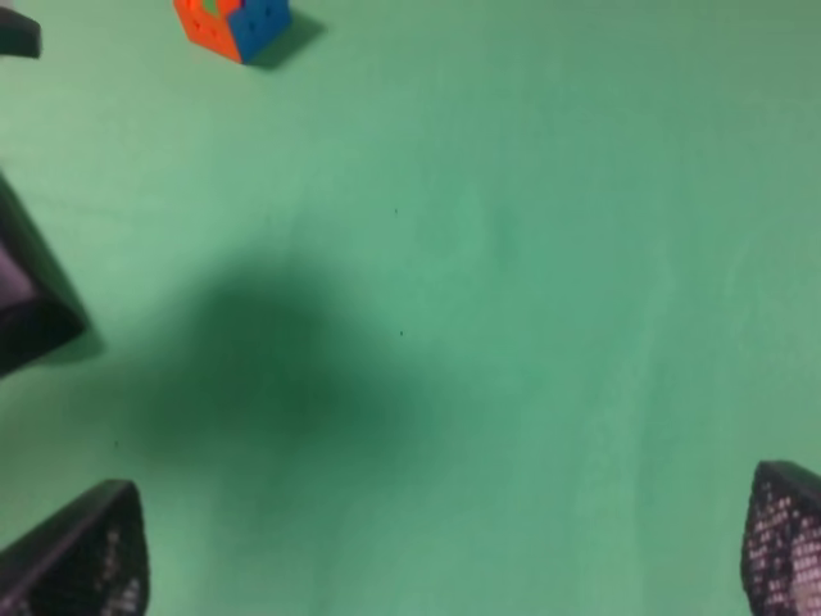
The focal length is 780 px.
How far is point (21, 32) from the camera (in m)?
0.305
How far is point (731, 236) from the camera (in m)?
0.430
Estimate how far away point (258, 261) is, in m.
0.451
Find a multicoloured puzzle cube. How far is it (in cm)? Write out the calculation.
Position in the image: (235, 25)
Opposite edges: (185, 31), (282, 31)
Span in the image = 282 - 185 = 97 px
Physical span: about 6.9 cm
Distance from the camera = focal length * physical span / span in the image = 780 * 6.9 / 97 = 55.5 cm
